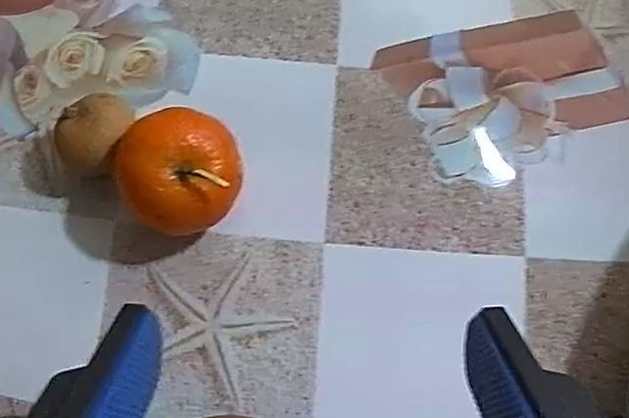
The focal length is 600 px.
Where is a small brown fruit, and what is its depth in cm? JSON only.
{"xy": [93, 123], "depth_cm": 17.1}
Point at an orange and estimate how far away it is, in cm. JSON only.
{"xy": [175, 162], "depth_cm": 16.1}
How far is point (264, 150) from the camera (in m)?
0.195
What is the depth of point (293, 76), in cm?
20.4
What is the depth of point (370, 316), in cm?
18.0
